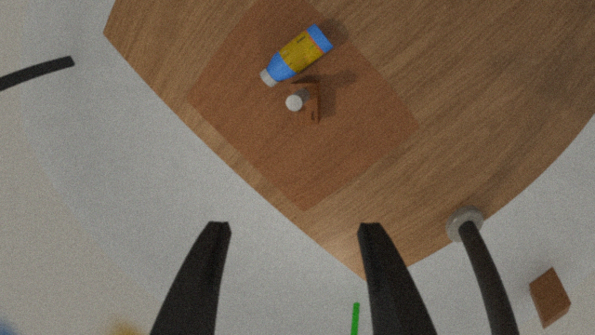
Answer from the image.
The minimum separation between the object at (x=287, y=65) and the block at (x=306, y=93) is 0.7 centimeters.
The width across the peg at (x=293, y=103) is 2.0 centimeters.
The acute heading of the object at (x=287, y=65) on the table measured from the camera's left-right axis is 38 degrees.
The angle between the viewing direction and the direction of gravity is 30 degrees.
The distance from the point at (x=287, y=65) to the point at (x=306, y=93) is 4.9 centimeters.
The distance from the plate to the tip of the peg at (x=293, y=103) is 5.8 centimeters.
